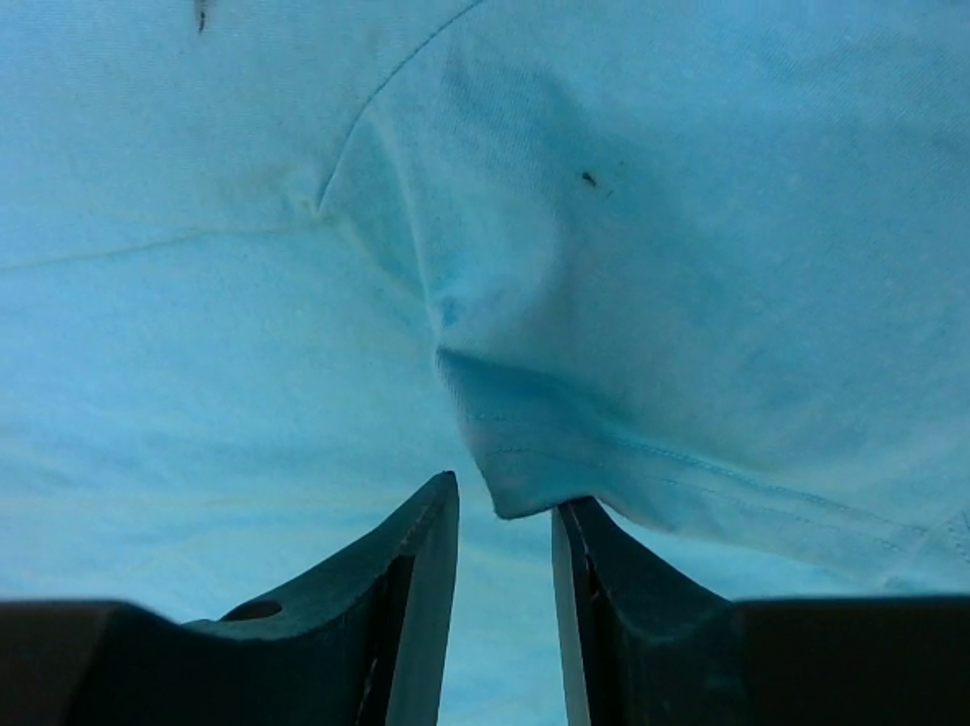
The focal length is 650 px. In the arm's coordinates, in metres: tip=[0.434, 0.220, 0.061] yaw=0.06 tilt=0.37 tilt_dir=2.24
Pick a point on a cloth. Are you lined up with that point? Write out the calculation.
Cloth: pixel (694, 264)
Where the gripper would land: (507, 474)
Offset right in the picture: about 0.037 m
Offset up in the picture: about 0.048 m
Picture right, in the arm's axes = (cos(yaw), sin(yaw)) = (cos(0.06), sin(0.06)) = (0.998, 0.060)
Picture up, in the arm's axes = (-sin(yaw), cos(yaw)) = (-0.060, 0.998)
Move = offset right * picture right + offset up * picture up = 0.037 * (0.998, 0.060) + 0.048 * (-0.060, 0.998) = (0.034, 0.050) m
Target = tip + move = (0.434, 0.220) + (0.034, 0.050) = (0.468, 0.270) m
Distance to move = sqrt(0.034^2 + 0.050^2) = 0.060 m
Lined up (within 0.02 m)? 0.060 >= 0.02, so no
